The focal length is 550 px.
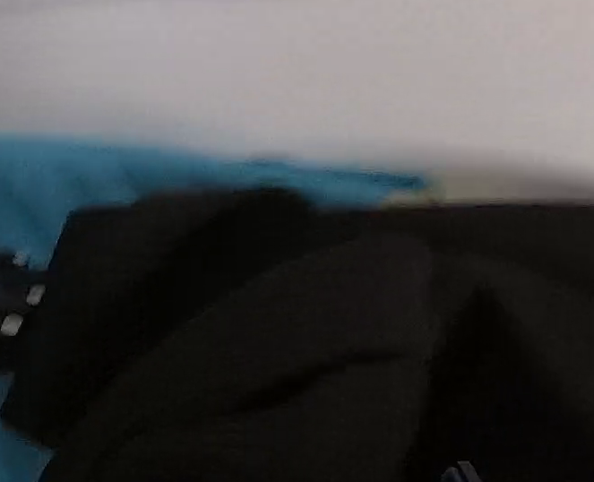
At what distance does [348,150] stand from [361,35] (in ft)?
0.194

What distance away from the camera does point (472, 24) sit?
211 mm

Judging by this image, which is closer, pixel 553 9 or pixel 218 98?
pixel 553 9

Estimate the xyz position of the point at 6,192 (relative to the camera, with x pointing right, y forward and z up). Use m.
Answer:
(-0.190, 0.330, 0.038)

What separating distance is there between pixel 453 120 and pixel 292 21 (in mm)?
84

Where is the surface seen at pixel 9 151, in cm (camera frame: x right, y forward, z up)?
(-18.8, 32.8, 6.5)

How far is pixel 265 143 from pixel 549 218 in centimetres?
14.2

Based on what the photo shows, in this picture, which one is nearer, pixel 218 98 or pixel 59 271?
pixel 59 271

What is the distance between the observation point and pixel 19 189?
0.326 m

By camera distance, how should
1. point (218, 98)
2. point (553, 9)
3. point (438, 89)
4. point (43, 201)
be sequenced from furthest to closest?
point (43, 201) → point (218, 98) → point (438, 89) → point (553, 9)

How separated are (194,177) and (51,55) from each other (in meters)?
0.116

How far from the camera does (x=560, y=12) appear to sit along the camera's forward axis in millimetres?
194

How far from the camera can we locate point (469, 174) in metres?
0.251

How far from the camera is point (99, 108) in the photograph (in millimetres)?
299

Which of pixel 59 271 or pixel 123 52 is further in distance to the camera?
pixel 123 52

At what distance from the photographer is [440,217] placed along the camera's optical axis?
8.68 inches

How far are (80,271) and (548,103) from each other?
0.209 metres

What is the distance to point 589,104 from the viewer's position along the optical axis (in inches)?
8.27

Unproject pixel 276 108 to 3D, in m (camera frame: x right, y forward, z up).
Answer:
(-0.010, 0.266, 0.065)

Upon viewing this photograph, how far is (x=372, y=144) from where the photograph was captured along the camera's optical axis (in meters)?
0.260

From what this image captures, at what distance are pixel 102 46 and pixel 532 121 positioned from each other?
21.8 cm

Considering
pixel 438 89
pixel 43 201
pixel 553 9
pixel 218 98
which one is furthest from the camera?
pixel 43 201

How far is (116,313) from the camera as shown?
20.2 centimetres
